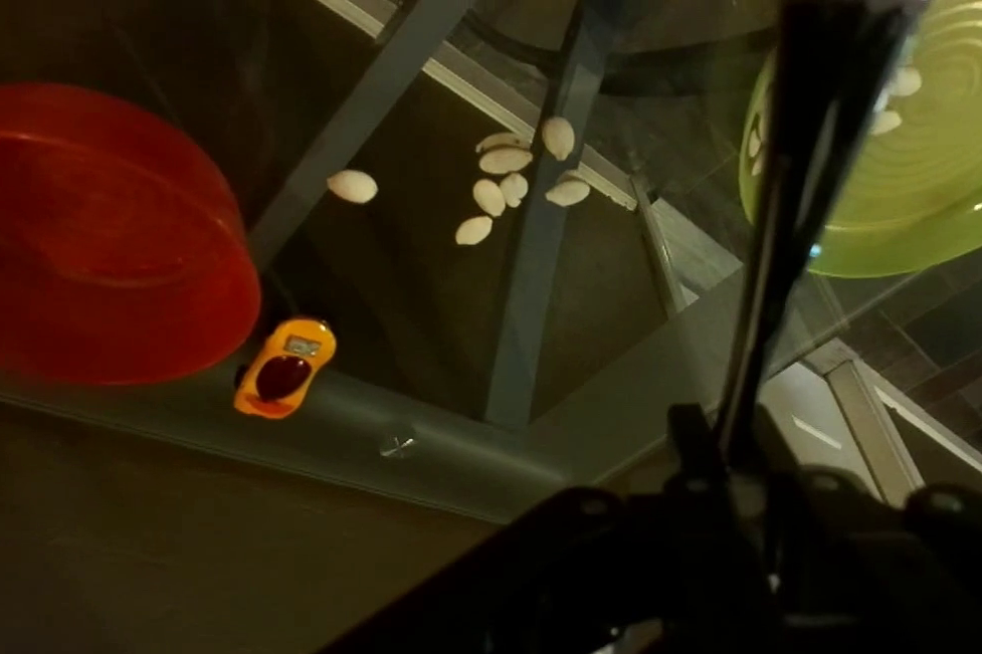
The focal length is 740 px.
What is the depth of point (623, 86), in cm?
29.3
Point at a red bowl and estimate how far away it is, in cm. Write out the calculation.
Position in the image: (99, 279)
Opposite edges: (100, 93), (100, 383)
Span in pixels = 383 - 93 = 290 px
Real span ≈ 11.5 cm
Depth = focal length × real span / span in pixels = 740 × 11.5 / 290 = 29.3 cm
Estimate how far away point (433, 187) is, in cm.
31.6
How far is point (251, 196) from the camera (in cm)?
31.0
